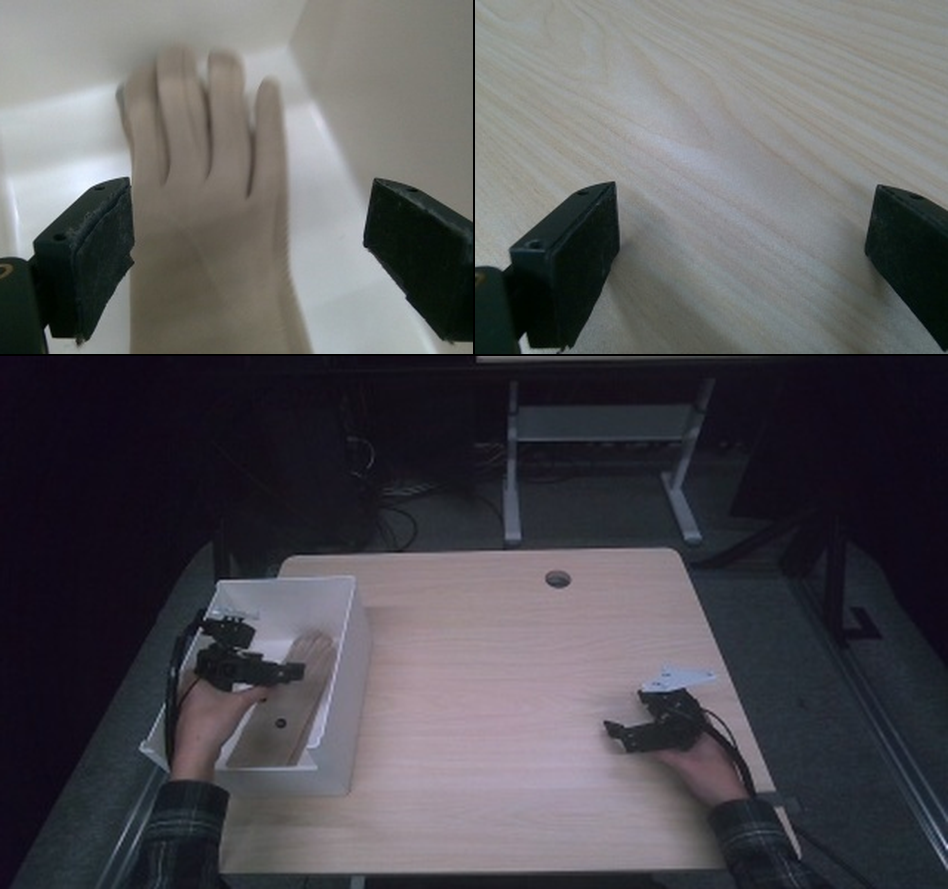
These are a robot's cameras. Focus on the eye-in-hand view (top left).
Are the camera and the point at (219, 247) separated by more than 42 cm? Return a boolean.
False
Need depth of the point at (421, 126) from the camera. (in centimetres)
23.4 cm from the camera.
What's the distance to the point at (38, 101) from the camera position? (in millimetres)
Roughly 259 mm.
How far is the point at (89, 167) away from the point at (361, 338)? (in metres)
Straight line: 0.237 m.
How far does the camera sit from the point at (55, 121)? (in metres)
The point at (55, 121) sits about 0.256 m away.
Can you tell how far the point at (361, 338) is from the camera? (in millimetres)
The point at (361, 338) sits about 227 mm away.
